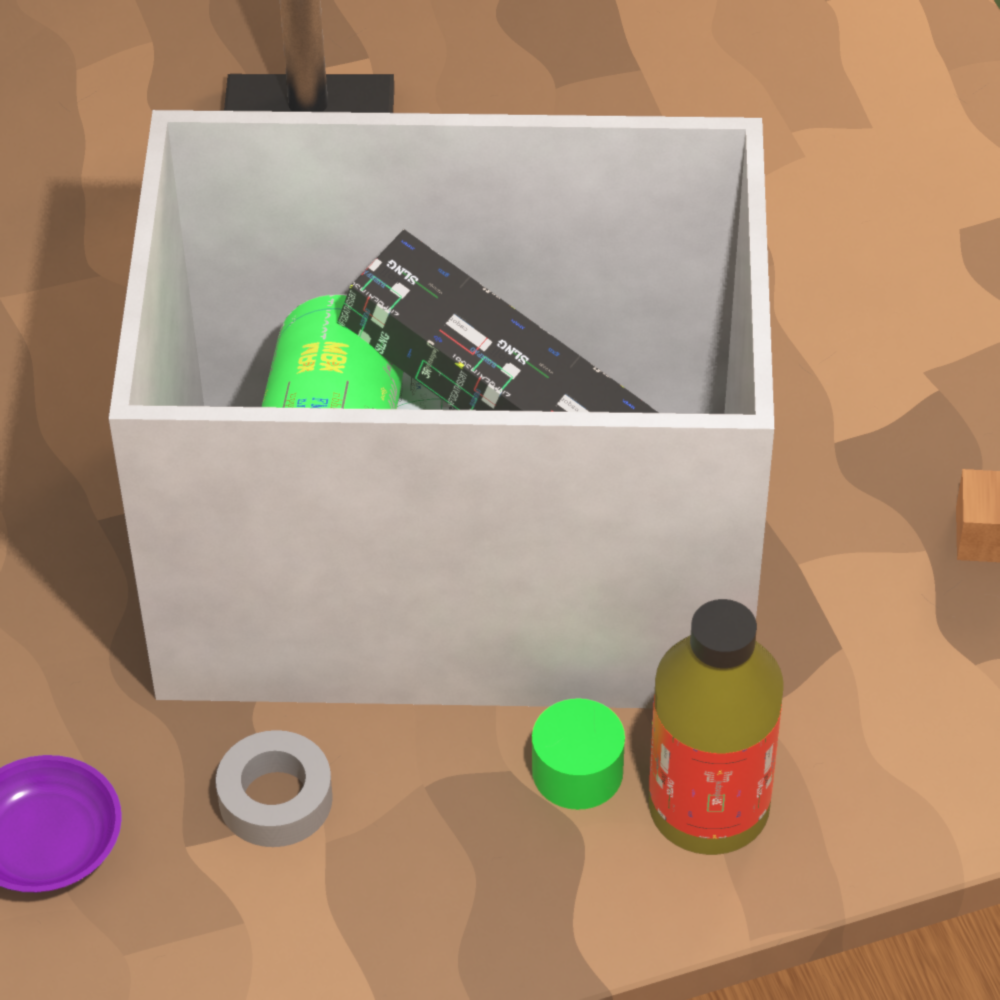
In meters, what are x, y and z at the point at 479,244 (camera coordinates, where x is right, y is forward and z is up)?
(-0.010, 1.548, 0.131)

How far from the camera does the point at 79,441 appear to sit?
164.5 cm

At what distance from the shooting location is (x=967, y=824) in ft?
4.874

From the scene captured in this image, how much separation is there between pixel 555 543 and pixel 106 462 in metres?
0.319

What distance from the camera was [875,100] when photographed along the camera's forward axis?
1.807 metres

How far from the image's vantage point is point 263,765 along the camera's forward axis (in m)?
1.501

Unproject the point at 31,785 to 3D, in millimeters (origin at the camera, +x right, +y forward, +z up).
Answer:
(-232, 1496, -141)

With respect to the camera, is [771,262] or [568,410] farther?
[771,262]

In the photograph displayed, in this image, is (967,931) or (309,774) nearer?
(309,774)

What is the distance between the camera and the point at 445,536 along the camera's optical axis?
1.426 metres

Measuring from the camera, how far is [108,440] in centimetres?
164.5

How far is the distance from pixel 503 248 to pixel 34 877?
0.395m

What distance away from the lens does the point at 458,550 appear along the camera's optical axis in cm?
143.4

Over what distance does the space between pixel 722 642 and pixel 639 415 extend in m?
0.110

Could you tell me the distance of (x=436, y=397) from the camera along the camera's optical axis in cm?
154.6

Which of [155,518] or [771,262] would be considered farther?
[771,262]

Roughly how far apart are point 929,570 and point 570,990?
0.315 metres

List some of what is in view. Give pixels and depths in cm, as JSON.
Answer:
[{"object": "cylinder", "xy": [578, 754], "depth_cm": 147.7}]
